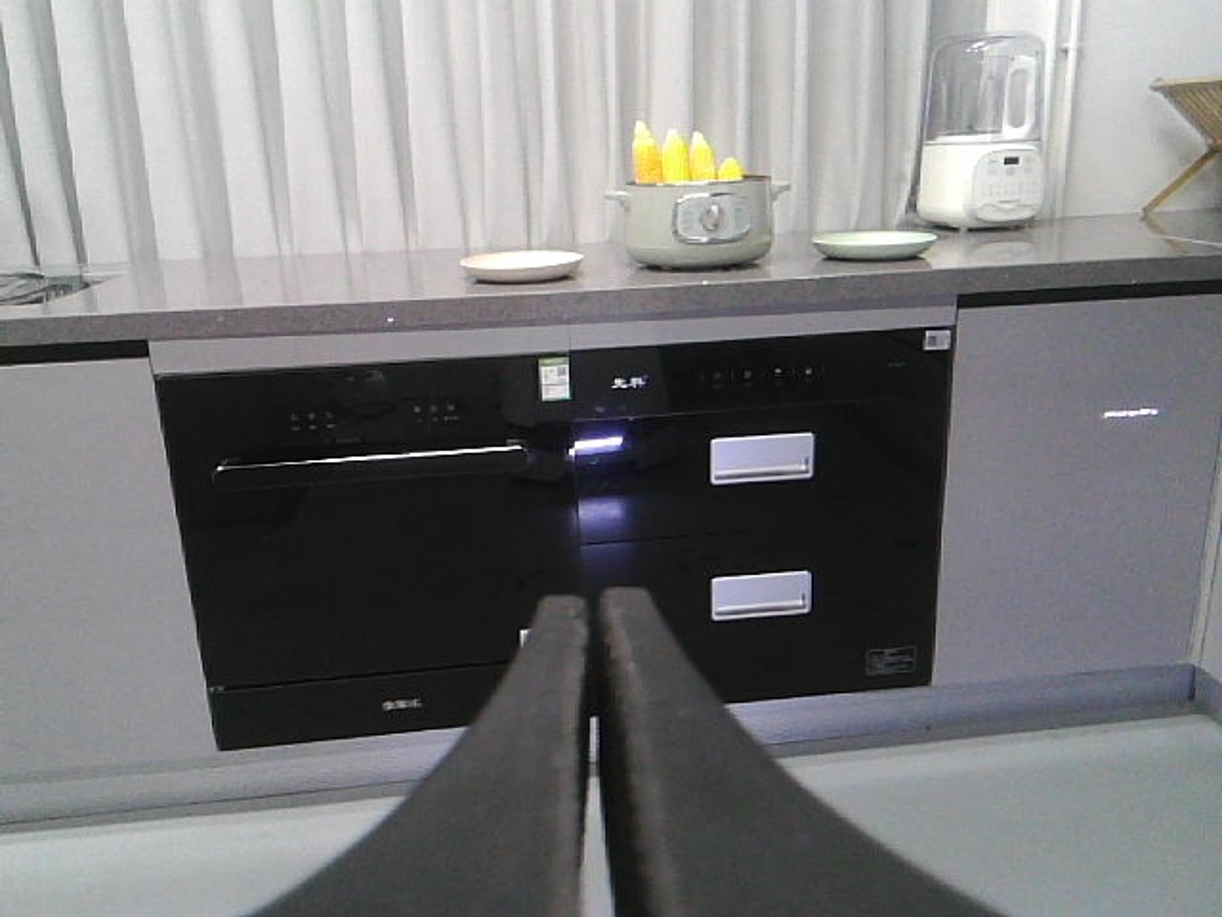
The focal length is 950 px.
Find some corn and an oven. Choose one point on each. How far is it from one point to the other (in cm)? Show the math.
Corn: pixel (646, 157), depth: about 150.3 cm
Oven: pixel (384, 514), depth: about 141.9 cm
Offset in the image plane: about 68.3 cm
Depth offset = 150.3 - 141.9 = 8.4 cm
Distance = sqrt(offset in the image plane^2 + depth offset^2) = sqrt(68.3^2 + 8.4^2) = 68.8 cm
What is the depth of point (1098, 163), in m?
2.015
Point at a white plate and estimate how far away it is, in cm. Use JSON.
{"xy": [527, 266], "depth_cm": 152.6}
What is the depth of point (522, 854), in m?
0.065
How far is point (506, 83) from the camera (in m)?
1.861
